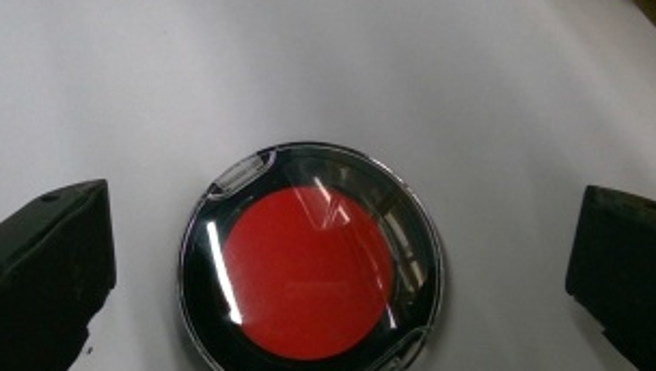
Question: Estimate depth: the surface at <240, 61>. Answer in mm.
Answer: It's about 137mm away.

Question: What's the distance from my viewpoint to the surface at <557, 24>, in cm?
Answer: It's roughly 14.7cm from the lens.

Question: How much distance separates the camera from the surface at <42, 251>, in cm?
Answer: The surface at <42, 251> sits about 6.5cm away.

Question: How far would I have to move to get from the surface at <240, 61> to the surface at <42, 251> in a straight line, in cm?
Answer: 8.7cm

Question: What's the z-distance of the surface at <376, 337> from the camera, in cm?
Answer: Close to 10.7cm.

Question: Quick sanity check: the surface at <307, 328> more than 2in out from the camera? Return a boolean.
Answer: True

